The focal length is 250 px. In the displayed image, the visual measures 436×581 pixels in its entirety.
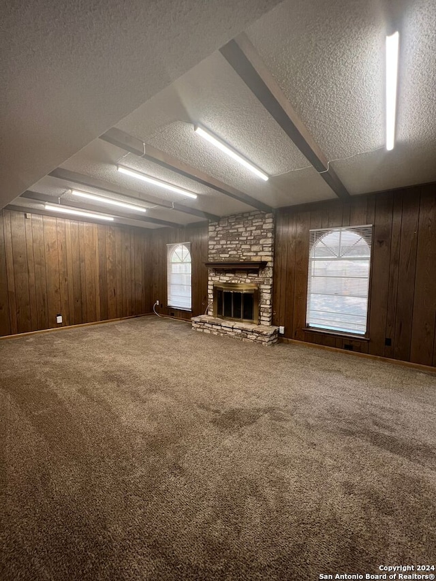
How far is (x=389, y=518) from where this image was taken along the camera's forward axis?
140cm

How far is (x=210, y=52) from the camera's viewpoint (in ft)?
3.72

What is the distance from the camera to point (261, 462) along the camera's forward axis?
179cm

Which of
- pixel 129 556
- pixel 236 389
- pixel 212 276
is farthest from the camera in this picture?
pixel 212 276

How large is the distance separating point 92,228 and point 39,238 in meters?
1.12

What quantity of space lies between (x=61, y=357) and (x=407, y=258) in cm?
547

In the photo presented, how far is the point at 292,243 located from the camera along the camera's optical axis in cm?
466

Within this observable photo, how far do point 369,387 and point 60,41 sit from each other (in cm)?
391

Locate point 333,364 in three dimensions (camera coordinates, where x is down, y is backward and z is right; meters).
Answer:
(1.11, -3.72, 1.74)

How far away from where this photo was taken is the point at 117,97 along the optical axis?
1430 millimetres

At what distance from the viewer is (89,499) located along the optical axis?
4.86ft

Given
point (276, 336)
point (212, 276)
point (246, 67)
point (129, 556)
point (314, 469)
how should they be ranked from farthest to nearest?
1. point (212, 276)
2. point (276, 336)
3. point (314, 469)
4. point (246, 67)
5. point (129, 556)

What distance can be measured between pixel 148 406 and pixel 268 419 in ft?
3.93

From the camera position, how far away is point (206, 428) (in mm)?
2154

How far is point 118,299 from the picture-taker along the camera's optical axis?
21.7 ft

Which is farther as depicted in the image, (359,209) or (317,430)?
(359,209)

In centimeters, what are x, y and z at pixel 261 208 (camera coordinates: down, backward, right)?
(-151, -451, 79)

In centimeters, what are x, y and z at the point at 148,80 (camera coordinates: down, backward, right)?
(-111, -131, -37)

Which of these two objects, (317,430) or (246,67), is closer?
(246,67)

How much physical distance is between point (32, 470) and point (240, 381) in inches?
82.7

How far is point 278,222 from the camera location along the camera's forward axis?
4.82m

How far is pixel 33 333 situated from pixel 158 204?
12.4ft
